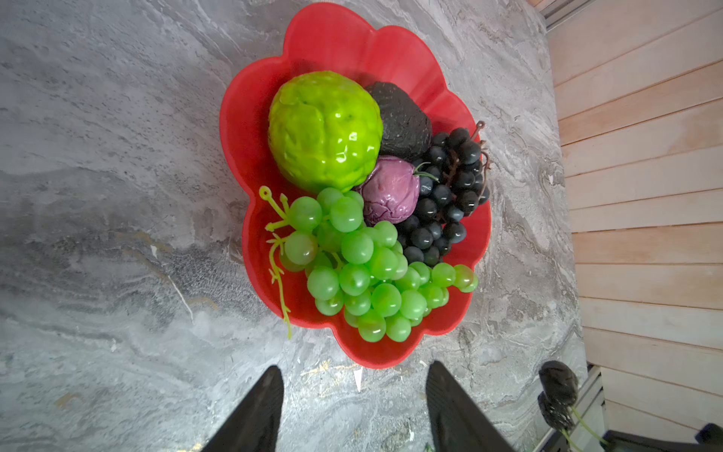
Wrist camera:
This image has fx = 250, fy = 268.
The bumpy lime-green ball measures 70mm across.
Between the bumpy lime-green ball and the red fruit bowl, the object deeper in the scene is the red fruit bowl.
